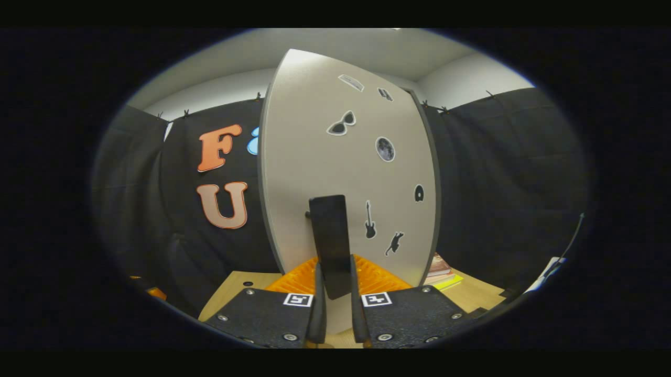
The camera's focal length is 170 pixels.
excess range of the surface at (239, 168) relative to the surface at (408, 303) = 649 millimetres
depth to the surface at (443, 89) = 1115 millimetres
the surface at (363, 277) z distance from camera = 105 millimetres
the surface at (224, 232) ↔ the surface at (448, 141) distance = 1546 millimetres
the surface at (224, 232) camera depth = 708 millimetres
the surface at (448, 141) z distance from camera = 926 millimetres
